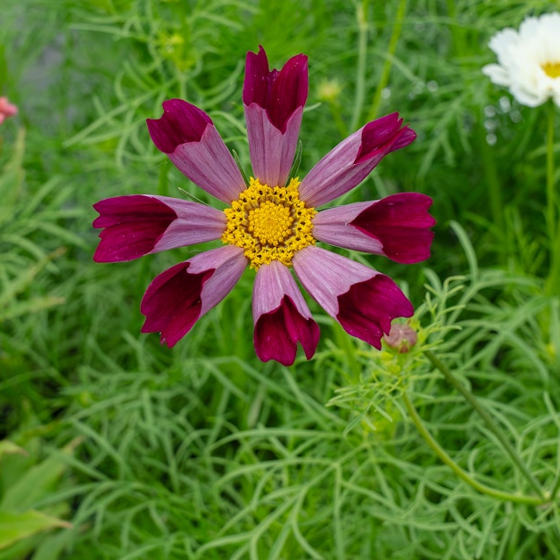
Input: Not the length, the width: how wide is the pink flower near (270, 222)?
a) 5 inches
b) 3 inches
Output: b
Input: Estimate the physical length of the pale pink petal near (152, 226) from the picture. Roughly is fine.
Output: 1 inch.
